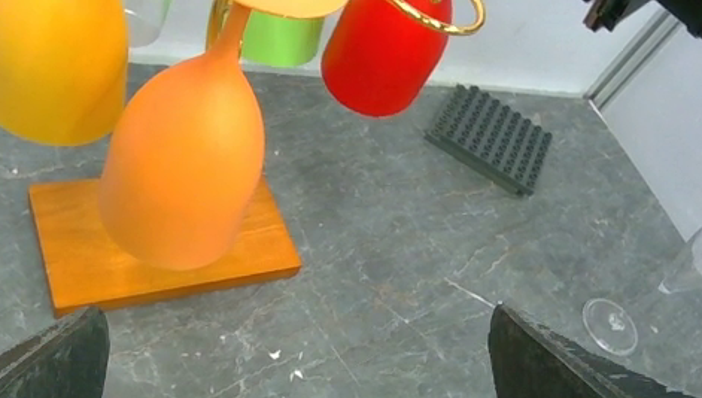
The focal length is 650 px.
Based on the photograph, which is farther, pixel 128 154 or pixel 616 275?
pixel 616 275

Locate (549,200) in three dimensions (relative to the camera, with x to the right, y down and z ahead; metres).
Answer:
(0.242, 0.003, 0.809)

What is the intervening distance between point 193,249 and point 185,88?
0.09 m

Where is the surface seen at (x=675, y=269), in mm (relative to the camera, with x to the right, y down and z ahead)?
(324, 71, 659)

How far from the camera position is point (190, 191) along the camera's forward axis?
304 mm

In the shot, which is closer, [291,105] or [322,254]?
[322,254]

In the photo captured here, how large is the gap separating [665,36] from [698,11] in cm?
65.7

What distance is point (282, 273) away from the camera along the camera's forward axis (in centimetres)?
57.0

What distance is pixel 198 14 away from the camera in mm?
706

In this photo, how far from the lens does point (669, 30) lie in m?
0.93

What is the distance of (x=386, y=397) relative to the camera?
1.795 feet

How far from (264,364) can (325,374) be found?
0.05 m

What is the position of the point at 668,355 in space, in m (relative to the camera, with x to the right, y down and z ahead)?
(0.348, 0.173, 0.717)

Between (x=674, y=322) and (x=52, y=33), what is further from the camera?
(x=674, y=322)

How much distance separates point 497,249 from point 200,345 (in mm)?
355

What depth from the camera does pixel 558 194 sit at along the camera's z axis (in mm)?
825

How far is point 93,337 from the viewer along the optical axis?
0.432 feet

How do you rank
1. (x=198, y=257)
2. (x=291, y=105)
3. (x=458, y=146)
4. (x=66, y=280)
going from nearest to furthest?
1. (x=198, y=257)
2. (x=66, y=280)
3. (x=291, y=105)
4. (x=458, y=146)

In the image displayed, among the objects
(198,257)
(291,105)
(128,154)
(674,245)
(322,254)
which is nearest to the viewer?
(128,154)

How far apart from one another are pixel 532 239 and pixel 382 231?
19.4 centimetres

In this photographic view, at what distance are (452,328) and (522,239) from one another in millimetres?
173

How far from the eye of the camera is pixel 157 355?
19.36 inches

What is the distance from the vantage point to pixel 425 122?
2.669 ft
